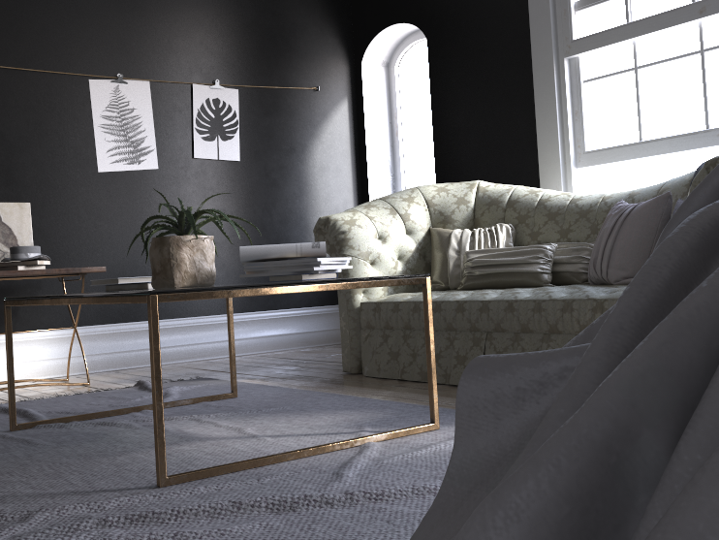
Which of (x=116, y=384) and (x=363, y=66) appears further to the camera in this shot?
(x=363, y=66)

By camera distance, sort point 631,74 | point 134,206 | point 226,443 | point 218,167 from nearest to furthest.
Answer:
point 226,443, point 631,74, point 134,206, point 218,167

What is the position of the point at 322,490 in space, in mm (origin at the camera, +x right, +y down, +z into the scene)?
(-100, 588, 2307)

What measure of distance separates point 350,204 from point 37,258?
302 cm

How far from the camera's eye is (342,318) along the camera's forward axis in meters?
5.03

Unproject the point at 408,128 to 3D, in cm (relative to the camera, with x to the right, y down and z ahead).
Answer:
(42, -123, 748)

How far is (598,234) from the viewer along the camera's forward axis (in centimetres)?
451

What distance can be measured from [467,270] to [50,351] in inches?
113

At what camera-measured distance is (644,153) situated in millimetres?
5255

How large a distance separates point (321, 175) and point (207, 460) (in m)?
4.65

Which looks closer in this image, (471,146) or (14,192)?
(14,192)

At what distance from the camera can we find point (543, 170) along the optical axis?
5757mm

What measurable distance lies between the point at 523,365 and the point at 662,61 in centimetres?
495

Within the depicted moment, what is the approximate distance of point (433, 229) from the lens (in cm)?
531

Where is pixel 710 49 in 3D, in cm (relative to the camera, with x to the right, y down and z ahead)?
(198, -125, 492)

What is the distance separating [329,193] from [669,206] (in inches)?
141

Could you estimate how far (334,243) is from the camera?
5055 mm

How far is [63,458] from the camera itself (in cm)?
293

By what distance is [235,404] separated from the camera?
157 inches

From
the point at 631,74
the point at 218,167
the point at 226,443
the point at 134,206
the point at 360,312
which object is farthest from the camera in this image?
the point at 218,167

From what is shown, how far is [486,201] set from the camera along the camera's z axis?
536 centimetres

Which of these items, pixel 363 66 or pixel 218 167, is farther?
pixel 363 66

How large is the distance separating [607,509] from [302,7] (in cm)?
707
